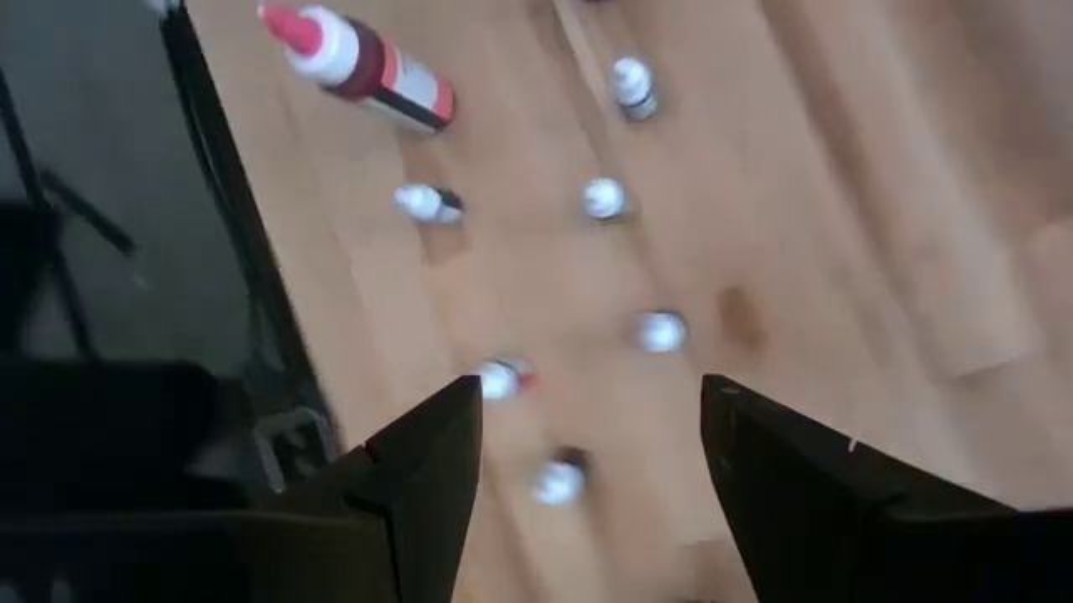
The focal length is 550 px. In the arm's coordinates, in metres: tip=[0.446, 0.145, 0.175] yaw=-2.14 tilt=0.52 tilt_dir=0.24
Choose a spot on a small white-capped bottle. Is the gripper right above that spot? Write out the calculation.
Small white-capped bottle: at (661, 325)
Spot straight below the gripper: (700, 336)
Gap right in the image ≈ -0.012 m
Gap up in the image ≈ 0.008 m
Image right, in the arm's axes = (cos(yaw), sin(yaw)) = (cos(-2.14), sin(-2.14)) = (-0.539, -0.842)
Image up, in the arm's axes = (-sin(yaw), cos(yaw)) = (0.842, -0.539)
Move = gap right × image right + gap up × image up = -0.012 × (-0.539, -0.842) + 0.008 × (0.842, -0.539) = (0.013, 0.006) m
Goal = tip + move = (0.446, 0.145) + (0.013, 0.006) = (0.459, 0.151) m
Distance to move = √(0.013² + 0.006²) = 0.014 m
Lined up (within 0.02 m)? 0.014 < 0.02, so yes
